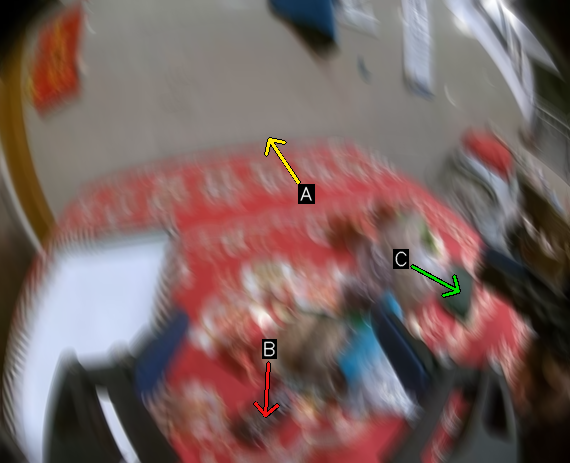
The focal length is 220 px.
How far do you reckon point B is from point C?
About 9.8 inches apart.
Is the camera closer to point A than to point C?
nope
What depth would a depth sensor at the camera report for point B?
It's roughly 4.7 inches from the lens.
